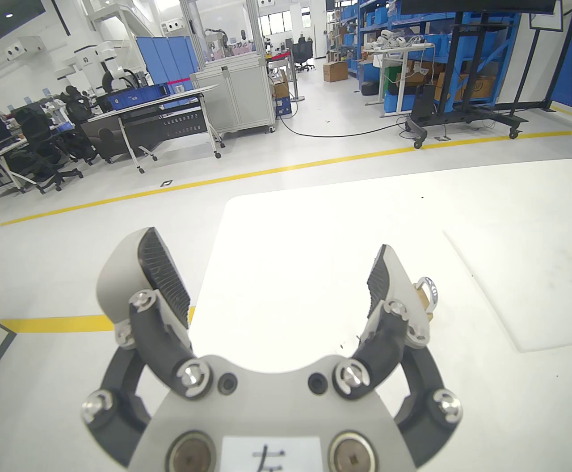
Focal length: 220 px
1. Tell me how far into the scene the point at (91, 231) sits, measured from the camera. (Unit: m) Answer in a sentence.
The point at (91, 231) appears at a camera distance of 2.00 metres.
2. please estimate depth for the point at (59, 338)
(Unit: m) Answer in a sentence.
The point at (59, 338) appears at a camera distance of 1.18 metres.
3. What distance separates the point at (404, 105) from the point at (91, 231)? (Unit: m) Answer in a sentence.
The distance from the point at (404, 105) to the point at (91, 231) is 3.99 metres.
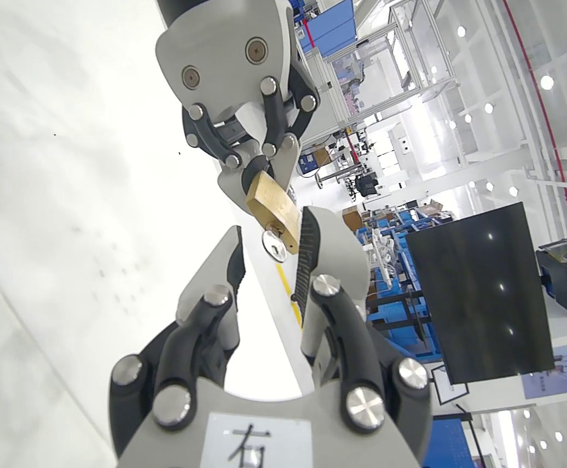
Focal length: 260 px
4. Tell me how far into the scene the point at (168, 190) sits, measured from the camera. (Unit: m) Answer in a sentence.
The point at (168, 190) appears at a camera distance of 0.37 metres.
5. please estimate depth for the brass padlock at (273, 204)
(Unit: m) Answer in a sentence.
The brass padlock at (273, 204) appears at a camera distance of 0.15 metres.
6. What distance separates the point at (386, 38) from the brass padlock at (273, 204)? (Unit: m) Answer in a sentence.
The distance from the point at (386, 38) to the brass padlock at (273, 204) is 3.73 metres.
